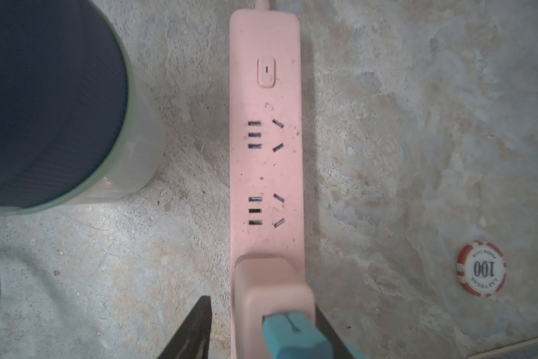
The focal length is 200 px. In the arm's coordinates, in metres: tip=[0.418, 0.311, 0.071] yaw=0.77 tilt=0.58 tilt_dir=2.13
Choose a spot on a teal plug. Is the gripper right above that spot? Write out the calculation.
Teal plug: pixel (295, 339)
Where the gripper would land: (254, 305)
Gap right in the image: about 0.008 m
Gap up in the image: about 0.005 m, ignoring height (the point only appears below the landing spot because of the viewpoint)
Image right, in the arm's axes = (cos(yaw), sin(yaw)) = (cos(0.77), sin(0.77)) = (0.718, 0.696)
Image up, in the arm's axes = (-sin(yaw), cos(yaw)) = (-0.696, 0.718)
Move = gap right * image right + gap up * image up = 0.008 * (0.718, 0.696) + 0.005 * (-0.696, 0.718) = (0.002, 0.009) m
Goal = tip + move = (0.418, 0.311) + (0.002, 0.009) = (0.420, 0.320) m
Length of the move = sqrt(0.002^2 + 0.009^2) = 0.009 m
Lined up (within 0.02 m)? 0.009 < 0.02, so yes
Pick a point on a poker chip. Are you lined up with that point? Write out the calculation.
Poker chip: pixel (482, 268)
Where the gripper would land: (254, 305)
Gap right in the image: about 0.190 m
Gap up in the image: about 0.002 m
Image right, in the arm's axes = (cos(yaw), sin(yaw)) = (cos(0.77), sin(0.77)) = (0.718, 0.696)
Image up, in the arm's axes = (-sin(yaw), cos(yaw)) = (-0.696, 0.718)
Move = gap right * image right + gap up * image up = 0.190 * (0.718, 0.696) + 0.002 * (-0.696, 0.718) = (0.135, 0.134) m
Goal = tip + move = (0.418, 0.311) + (0.135, 0.134) = (0.553, 0.445) m
Length of the move = sqrt(0.135^2 + 0.134^2) = 0.190 m
Lined up (within 0.02 m)? 0.190 >= 0.02, so no
